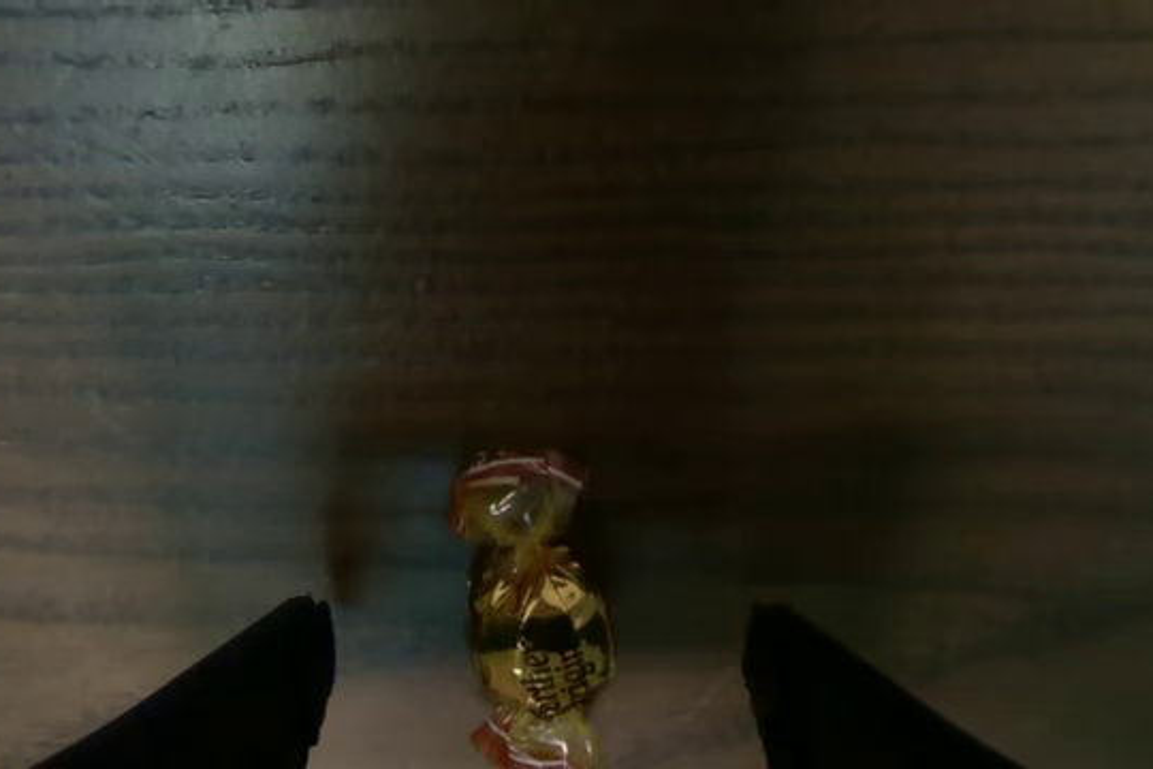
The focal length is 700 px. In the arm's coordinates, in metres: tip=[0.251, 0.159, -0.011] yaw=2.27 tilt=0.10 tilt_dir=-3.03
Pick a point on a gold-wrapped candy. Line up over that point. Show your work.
Gold-wrapped candy: pixel (536, 620)
Where the gripper would land: (549, 606)
Offset right in the picture ≈ -0.002 m
Offset up in the picture ≈ 0.003 m
Picture right, in the arm's axes = (cos(yaw), sin(yaw)) = (cos(2.27), sin(2.27)) = (-0.644, 0.765)
Picture up, in the arm's axes = (-sin(yaw), cos(yaw)) = (-0.765, -0.644)
Move = offset right × picture right + offset up × picture up = -0.002 × (-0.644, 0.765) + 0.003 × (-0.765, -0.644) = (-0.001, -0.003) m
Target = tip + move = (0.251, 0.159) + (-0.001, -0.003) = (0.250, 0.156) m
Length of the move = √((-0.001)² + (-0.003)²) = 0.003 m
Already lined up (within 0.02 m)? 0.003 < 0.02, so yes
